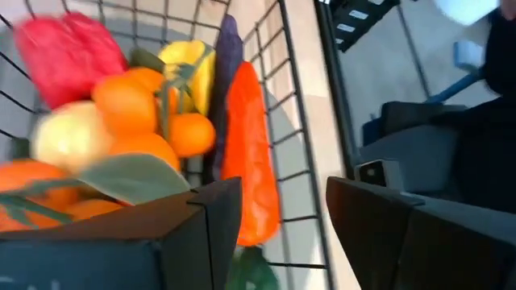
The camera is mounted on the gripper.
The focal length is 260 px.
If a tool must reach the carrot at (246, 164) from the side facing the red pepper at (70, 51), is that right or left, from the camera's view?
left
In Hebrew reading order, which of the carrot at (246, 164) or the red pepper at (70, 51) would be read last?
the red pepper
Would the basket at (143, 23) be left of centre in a horizontally flipped copy of this image?
no
To shove the basket at (143, 23) toward the middle of the image, which side of it do you press on, right or left?
left
